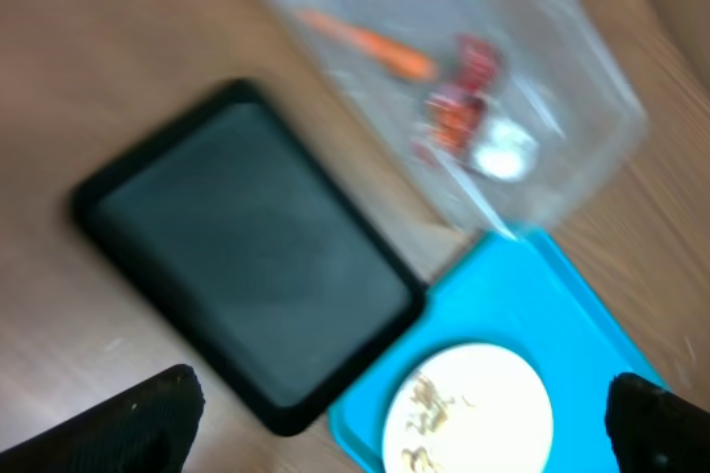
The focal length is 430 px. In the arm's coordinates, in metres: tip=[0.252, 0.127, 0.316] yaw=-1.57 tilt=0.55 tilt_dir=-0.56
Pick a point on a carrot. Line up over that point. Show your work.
Carrot: at (405, 61)
Going straight down, the gripper lands at: (298, 272)
Gap right in the image ≈ 0.092 m
Gap up in the image ≈ 0.198 m
Image right, in the arm's axes = (cos(yaw), sin(yaw)) = (cos(-1.57), sin(-1.57)) = (0.001, -1.000)
Image up, in the arm's axes = (-sin(yaw), cos(yaw)) = (1.000, 0.001)
Move = gap right × image right + gap up × image up = 0.092 × (0.001, -1.000) + 0.198 × (1.000, 0.001) = (0.198, -0.092) m
Goal = tip + move = (0.252, 0.127) + (0.198, -0.092) = (0.450, 0.035) m
Distance to move = √(0.198² + (-0.092)²) = 0.218 m
Already lined up (within 0.02 m)? 0.218 ≥ 0.02, so no
